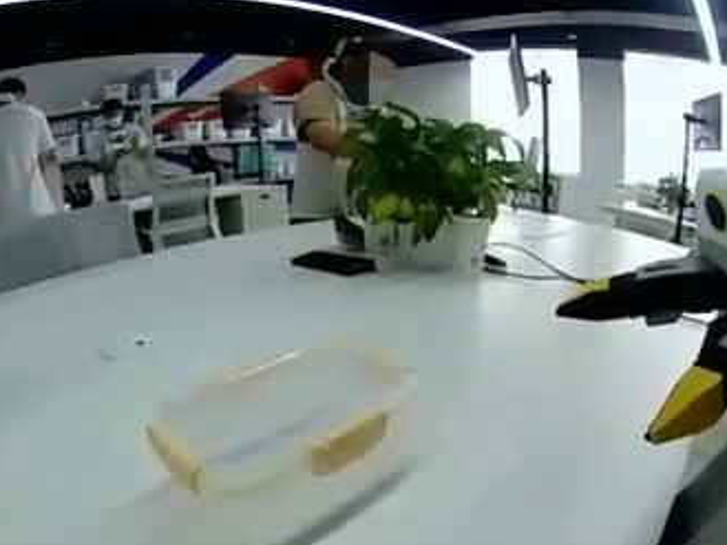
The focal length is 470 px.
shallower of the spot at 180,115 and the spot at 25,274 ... spot at 25,274
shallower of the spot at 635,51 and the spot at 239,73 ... spot at 635,51
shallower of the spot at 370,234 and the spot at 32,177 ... spot at 370,234
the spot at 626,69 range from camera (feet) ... 15.4
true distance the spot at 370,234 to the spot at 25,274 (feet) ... 2.7
